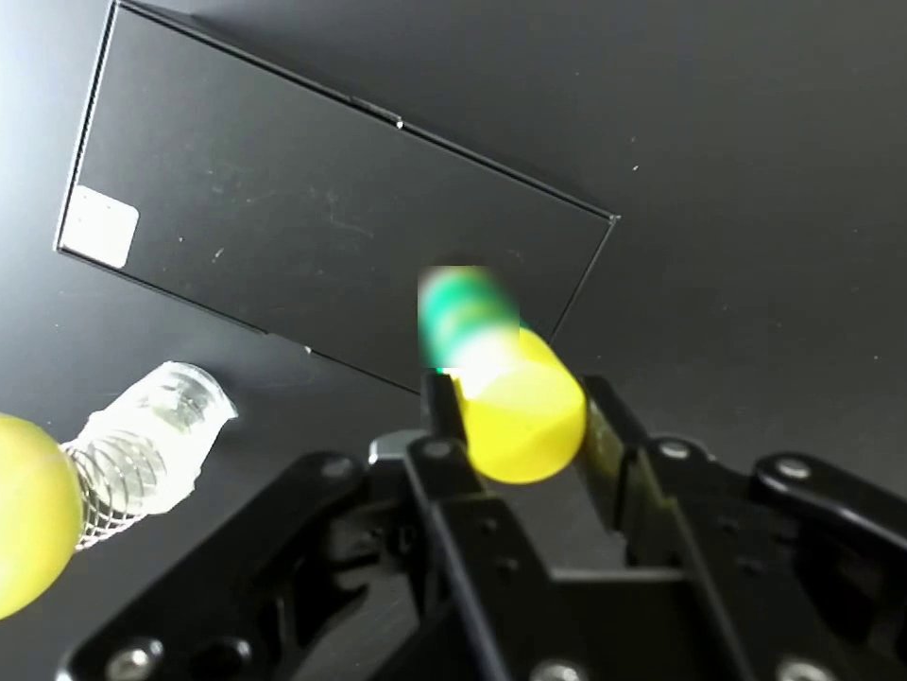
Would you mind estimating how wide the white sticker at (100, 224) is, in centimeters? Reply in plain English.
The physical width of the white sticker at (100, 224) comes out to 2.7 centimeters.
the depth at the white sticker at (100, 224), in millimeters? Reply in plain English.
The estimated depth of the white sticker at (100, 224) from the camera is 274 millimeters.
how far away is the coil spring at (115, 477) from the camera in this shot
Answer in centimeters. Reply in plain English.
The coil spring at (115, 477) has a depth from the camera of 28.7 centimeters.
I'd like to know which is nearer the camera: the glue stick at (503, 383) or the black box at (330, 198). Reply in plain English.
Of the glue stick at (503, 383) and the black box at (330, 198), nearest the camera position is the glue stick.
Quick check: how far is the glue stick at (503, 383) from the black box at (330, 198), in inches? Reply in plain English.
The black box at (330, 198) lies at a distance from the glue stick at (503, 383) of about 5.2 inches.
